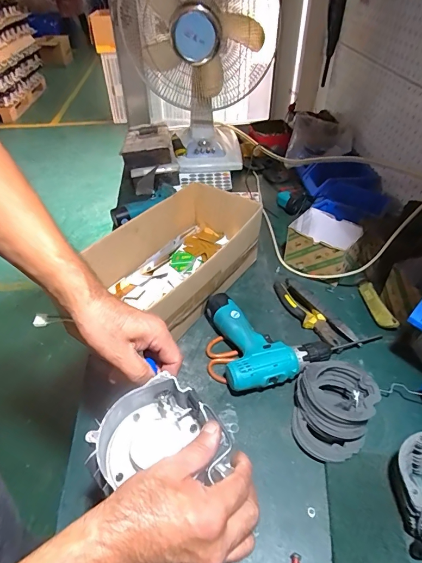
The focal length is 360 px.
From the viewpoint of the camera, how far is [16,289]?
6.084 ft

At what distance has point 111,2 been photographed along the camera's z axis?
4.410 feet

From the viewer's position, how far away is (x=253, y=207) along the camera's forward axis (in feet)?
2.569

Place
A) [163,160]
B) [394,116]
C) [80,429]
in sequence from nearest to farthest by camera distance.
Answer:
[80,429], [394,116], [163,160]

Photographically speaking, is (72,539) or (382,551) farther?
(382,551)

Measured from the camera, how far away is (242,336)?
63.7 centimetres

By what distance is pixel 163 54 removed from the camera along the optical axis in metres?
0.968

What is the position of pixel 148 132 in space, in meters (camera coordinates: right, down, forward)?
(-0.217, -0.517, 1.260)

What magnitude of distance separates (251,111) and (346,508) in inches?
76.87

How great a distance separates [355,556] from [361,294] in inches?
18.25

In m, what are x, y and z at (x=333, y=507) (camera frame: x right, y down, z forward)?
(0.160, 0.294, 0.471)

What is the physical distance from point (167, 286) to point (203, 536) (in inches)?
21.59

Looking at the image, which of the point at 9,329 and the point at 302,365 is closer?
the point at 302,365

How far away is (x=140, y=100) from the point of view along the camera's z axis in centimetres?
159.1

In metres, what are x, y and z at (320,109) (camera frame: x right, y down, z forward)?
(0.419, -0.662, 1.394)

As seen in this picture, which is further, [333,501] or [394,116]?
[394,116]

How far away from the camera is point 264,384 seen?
581mm

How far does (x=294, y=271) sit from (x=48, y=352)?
1.151 metres

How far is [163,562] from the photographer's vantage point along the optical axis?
0.853 feet

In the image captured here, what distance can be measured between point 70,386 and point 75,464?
0.868m

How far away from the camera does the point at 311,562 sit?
437 millimetres

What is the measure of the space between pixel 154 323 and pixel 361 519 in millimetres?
362

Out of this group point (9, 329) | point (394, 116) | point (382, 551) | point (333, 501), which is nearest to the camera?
point (382, 551)
